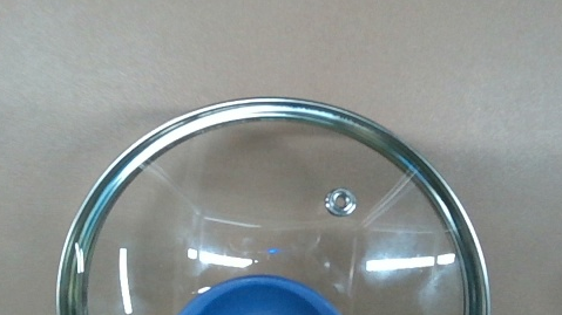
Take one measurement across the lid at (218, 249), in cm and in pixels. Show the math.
True size: about 17.0 cm
Edges: (67, 238), (483, 269)
Size in the image = sqrt((483 - 67)^2 + (269 - 238)^2) = 417 px
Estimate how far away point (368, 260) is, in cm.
25.8
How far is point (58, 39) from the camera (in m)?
0.227
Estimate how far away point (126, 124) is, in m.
0.238
